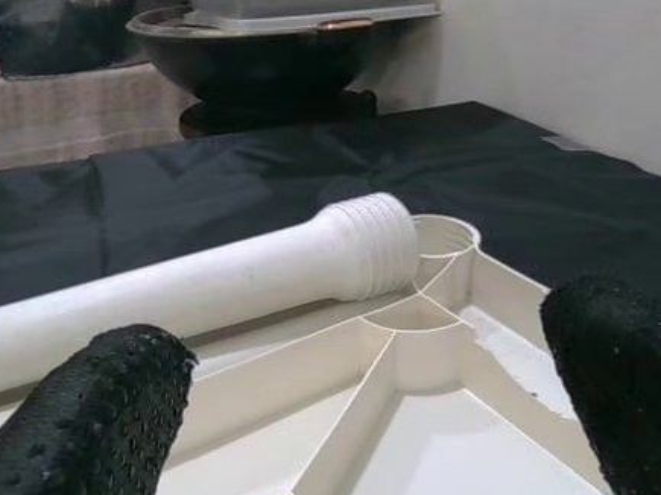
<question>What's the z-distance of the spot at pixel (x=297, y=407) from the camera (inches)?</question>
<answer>Approx. 10.7 inches.</answer>
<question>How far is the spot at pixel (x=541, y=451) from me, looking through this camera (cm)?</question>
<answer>Approx. 24.1 centimetres.</answer>
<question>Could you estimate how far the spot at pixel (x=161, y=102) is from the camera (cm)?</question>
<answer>Approx. 108.1 centimetres.</answer>
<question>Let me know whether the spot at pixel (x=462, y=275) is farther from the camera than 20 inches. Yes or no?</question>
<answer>No.</answer>
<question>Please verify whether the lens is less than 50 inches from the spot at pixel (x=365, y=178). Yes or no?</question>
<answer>Yes.</answer>
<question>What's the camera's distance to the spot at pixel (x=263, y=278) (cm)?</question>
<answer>Approx. 27.9 centimetres.</answer>
